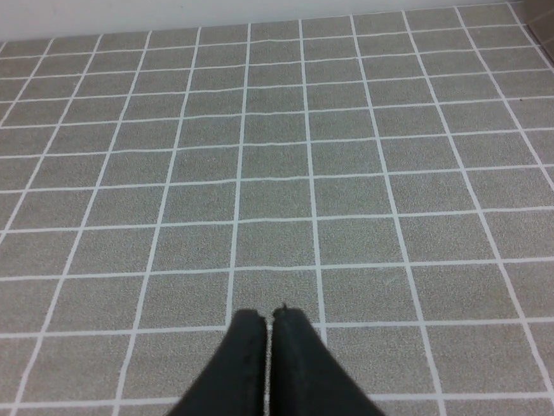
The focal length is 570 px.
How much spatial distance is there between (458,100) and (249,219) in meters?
0.194

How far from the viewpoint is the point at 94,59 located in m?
0.515

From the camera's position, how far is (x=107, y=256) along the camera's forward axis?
0.328m

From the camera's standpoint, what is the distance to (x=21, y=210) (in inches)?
14.27

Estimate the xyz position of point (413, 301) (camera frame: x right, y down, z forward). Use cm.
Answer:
(6.9, 4.7, 29.4)

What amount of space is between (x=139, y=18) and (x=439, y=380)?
0.446m

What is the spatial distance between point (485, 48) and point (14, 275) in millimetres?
400

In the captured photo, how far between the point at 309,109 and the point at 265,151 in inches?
2.41

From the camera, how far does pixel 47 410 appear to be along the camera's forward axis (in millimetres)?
257

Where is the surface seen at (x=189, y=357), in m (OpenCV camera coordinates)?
(-0.042, 0.072, 0.274)

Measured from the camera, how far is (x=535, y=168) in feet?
1.204

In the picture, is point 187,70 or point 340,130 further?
point 187,70

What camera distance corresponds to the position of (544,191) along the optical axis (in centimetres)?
35.0

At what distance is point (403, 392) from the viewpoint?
0.257 m

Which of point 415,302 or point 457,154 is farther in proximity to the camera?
point 457,154

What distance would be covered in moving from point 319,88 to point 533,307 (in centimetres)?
23.9

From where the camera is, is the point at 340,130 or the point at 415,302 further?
the point at 340,130

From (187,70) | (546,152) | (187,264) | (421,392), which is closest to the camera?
(421,392)

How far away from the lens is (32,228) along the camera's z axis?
0.349m

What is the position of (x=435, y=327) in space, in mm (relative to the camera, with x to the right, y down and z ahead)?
(77, 58, 282)

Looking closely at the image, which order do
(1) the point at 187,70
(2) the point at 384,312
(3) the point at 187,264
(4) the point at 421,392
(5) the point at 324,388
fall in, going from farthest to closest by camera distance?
(1) the point at 187,70 → (3) the point at 187,264 → (2) the point at 384,312 → (4) the point at 421,392 → (5) the point at 324,388

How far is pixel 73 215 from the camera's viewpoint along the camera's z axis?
0.357 m

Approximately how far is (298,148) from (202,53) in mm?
171
